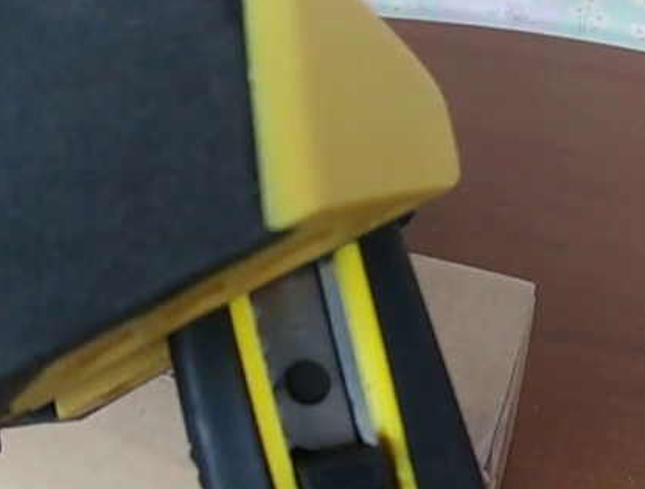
Any black-and-yellow utility knife in view? Format: JSON
=> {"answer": true}
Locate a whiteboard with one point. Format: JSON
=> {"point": null}
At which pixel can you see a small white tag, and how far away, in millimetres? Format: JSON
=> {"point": null, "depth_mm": null}
Which object has the greater depth, the spot at pixel (613, 452) or the spot at pixel (100, 450)? Format: JSON
=> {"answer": "spot at pixel (613, 452)"}
